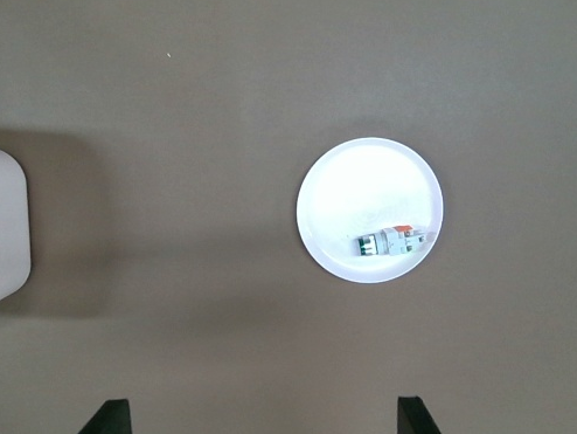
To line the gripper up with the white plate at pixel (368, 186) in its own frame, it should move 109 mm right and 81 mm up.
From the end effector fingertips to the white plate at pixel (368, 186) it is 449 mm.
